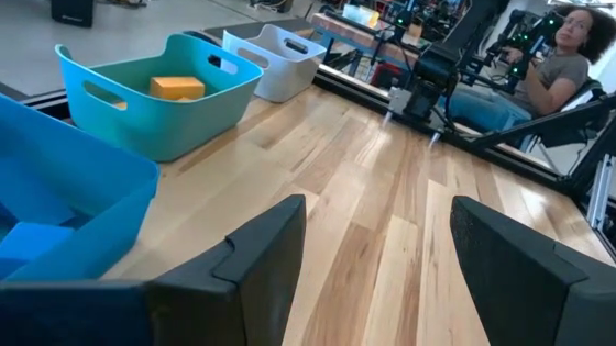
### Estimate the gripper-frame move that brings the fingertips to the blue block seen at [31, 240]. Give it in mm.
The blue block seen at [31, 240] is 205 millimetres left, 68 millimetres down and 86 millimetres forward.

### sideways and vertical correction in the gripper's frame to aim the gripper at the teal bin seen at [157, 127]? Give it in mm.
To line the gripper up with the teal bin seen at [157, 127] in its own frame, it should move 193 millimetres left and 37 millimetres down.

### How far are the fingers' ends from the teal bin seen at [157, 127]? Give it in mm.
The fingertips are 297 millimetres from the teal bin seen at [157, 127].

